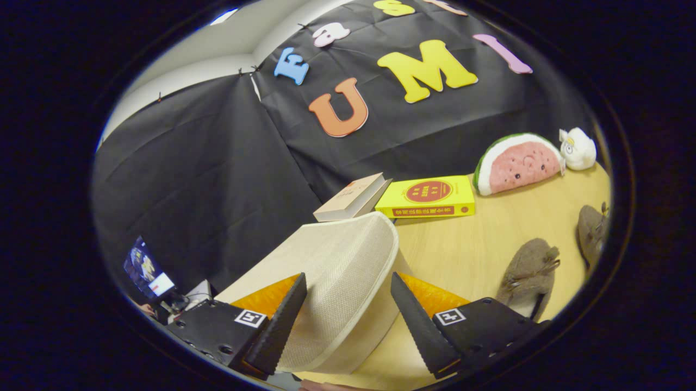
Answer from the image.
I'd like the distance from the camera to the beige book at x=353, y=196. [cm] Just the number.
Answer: 55.5
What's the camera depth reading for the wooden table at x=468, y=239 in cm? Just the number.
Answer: 29.6
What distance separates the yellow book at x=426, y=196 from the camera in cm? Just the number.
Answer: 44.7
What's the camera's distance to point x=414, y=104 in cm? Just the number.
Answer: 61.4
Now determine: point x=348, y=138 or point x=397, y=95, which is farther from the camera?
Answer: point x=348, y=138
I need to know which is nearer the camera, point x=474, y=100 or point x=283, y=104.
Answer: point x=474, y=100
